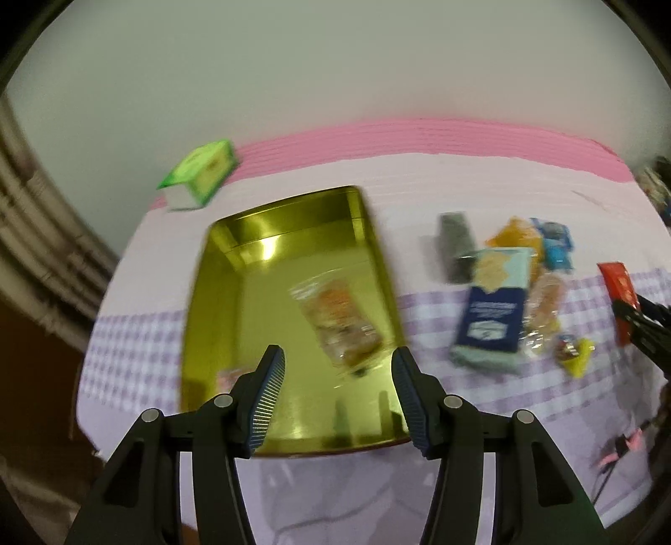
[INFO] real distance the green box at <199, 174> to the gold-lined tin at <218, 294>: 25 cm
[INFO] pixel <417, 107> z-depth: 42 cm
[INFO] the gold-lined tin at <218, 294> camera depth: 27 cm
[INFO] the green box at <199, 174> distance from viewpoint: 37 cm
